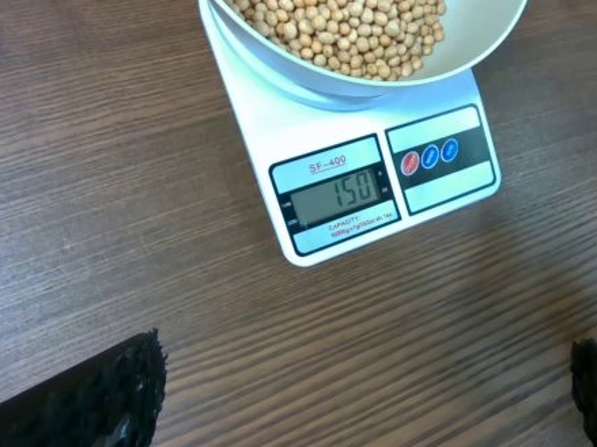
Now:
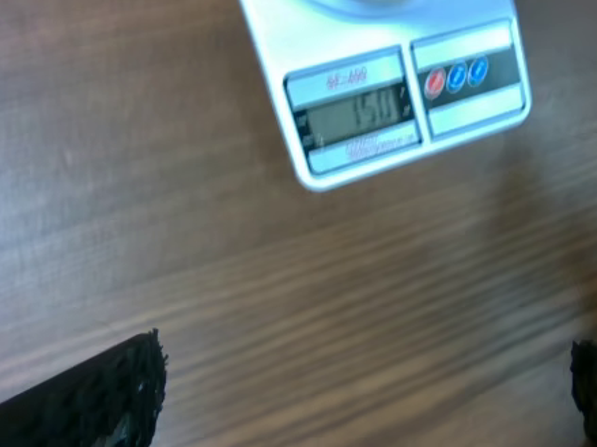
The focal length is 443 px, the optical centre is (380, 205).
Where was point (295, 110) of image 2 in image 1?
[280, 196]
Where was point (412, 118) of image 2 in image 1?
[390, 198]
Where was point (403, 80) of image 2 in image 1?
[380, 164]
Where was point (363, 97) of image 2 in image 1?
[344, 181]
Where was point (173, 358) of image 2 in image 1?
[164, 440]
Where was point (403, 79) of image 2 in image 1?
[380, 163]
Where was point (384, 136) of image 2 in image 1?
[364, 216]
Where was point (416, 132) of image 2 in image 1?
[395, 210]
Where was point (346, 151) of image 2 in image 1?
[329, 232]
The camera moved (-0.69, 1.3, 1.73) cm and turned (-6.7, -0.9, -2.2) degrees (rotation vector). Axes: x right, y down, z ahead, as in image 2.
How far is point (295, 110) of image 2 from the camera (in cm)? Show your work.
Same point in image 1: (280, 196)
Lens distortion: small
Without the rotation = (280, 196) rotated by (6.7, 0.9, 2.2) degrees = (288, 140)
Parallax in y = 140 - 110 = 30 px
Pixels from centre = 140 - 205 = -65 px
Depth = (focal length * move down - pixels from centre * move ahead) / parallax = (443 * 1.3 - (-65) * 1.73) / 30 = (575.9 - (-112.45)) / 30 = 688.35 / 30 = 22.9 cm
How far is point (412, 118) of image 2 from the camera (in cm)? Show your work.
Same point in image 1: (390, 198)
Lens distortion: small
Without the rotation = (390, 198) rotated by (6.7, 0.9, 2.2) degrees = (398, 146)
Parallax in y = 146 - 118 = 28 px
Pixels from centre = 146 - 205 = -59 px
Depth = (focal length * move down - pixels from centre * move ahead) / parallax = (443 * 1.3 - (-59) * 1.73) / 28 = (575.9 - (-102.07)) / 28 = 677.97 / 28 = 24.2 cm
